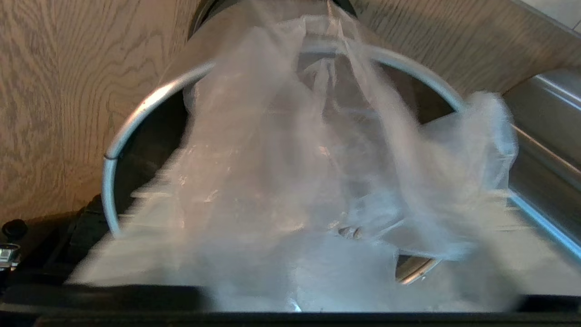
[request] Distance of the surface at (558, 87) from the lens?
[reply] Roughly 41.8 centimetres.
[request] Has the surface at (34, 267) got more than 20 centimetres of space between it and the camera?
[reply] Yes
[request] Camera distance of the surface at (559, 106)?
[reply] It's roughly 40.1 centimetres from the lens.
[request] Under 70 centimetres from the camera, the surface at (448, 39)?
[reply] Yes
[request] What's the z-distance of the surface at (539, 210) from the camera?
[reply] Maybe 42.5 centimetres.
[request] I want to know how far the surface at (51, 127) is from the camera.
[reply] Its depth is about 41.3 centimetres.
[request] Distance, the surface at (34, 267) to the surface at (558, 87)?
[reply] That's roughly 74.6 centimetres.
